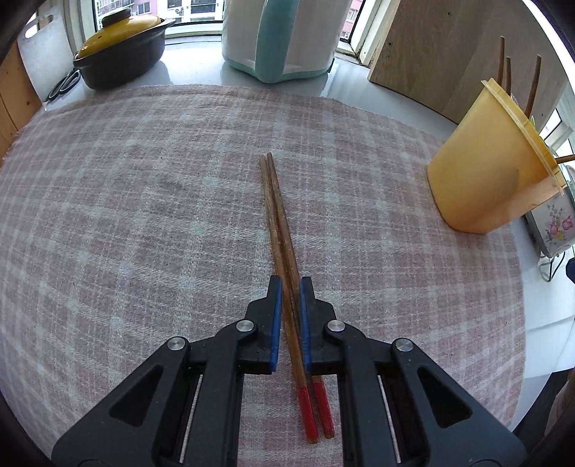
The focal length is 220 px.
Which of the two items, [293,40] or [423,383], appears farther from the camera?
[293,40]

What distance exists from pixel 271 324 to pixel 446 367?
17.8 centimetres

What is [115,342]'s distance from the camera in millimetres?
100

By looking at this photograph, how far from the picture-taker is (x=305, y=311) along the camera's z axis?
0.09m

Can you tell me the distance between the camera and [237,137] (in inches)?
7.31

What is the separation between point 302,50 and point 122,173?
238mm

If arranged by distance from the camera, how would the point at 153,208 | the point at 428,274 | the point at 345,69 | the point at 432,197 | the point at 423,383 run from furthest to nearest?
1. the point at 345,69
2. the point at 432,197
3. the point at 428,274
4. the point at 153,208
5. the point at 423,383

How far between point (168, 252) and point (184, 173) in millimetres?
66

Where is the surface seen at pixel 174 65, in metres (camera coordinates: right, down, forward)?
(-0.179, -0.252, 0.242)

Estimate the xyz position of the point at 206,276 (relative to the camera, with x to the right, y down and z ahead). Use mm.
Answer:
(-53, 32, 134)

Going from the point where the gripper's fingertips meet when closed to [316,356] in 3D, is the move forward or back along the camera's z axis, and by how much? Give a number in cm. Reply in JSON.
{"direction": "back", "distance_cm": 6.5}

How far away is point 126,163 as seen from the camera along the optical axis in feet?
0.51

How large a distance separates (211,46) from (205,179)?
32.3 cm

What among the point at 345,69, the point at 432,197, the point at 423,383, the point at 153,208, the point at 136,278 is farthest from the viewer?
the point at 345,69

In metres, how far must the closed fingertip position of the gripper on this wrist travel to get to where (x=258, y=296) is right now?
0.02

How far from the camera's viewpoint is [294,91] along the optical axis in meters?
0.24

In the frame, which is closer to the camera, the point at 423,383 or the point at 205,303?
the point at 423,383

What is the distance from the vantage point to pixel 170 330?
11.4 cm

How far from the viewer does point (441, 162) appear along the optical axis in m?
0.19

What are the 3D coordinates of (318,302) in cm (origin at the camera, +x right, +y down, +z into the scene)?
(1.3, 3.4, 9.4)

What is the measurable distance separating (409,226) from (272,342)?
165mm

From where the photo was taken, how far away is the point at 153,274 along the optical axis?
0.13m

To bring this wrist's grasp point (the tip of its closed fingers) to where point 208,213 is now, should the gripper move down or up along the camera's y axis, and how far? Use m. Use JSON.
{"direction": "up", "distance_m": 0.044}

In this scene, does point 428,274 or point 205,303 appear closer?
point 205,303

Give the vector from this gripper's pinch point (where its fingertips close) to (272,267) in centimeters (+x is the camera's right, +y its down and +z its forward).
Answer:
(-1.0, -0.8, 1.4)

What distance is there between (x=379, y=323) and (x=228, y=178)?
0.16 meters

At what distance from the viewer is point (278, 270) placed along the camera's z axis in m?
0.14
